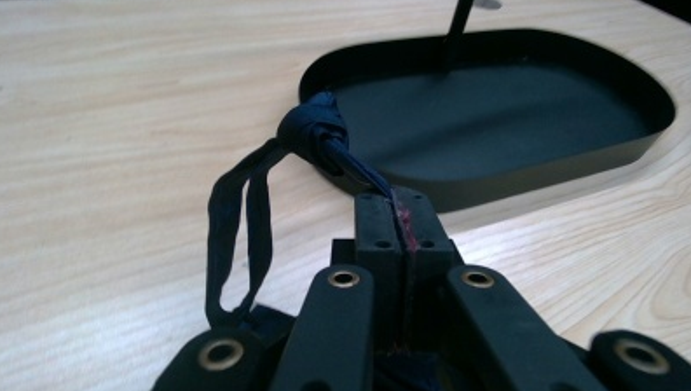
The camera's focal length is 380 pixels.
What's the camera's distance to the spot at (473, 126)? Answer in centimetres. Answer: 28.6 cm
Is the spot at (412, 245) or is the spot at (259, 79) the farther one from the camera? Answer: the spot at (259, 79)
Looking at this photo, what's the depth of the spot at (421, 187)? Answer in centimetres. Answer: 20.6 cm
